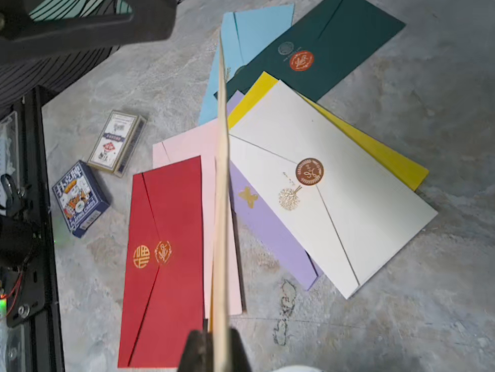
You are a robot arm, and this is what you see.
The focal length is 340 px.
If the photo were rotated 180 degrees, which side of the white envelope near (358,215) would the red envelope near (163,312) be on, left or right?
Right.
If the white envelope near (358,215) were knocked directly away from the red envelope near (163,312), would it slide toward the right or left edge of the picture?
Right.
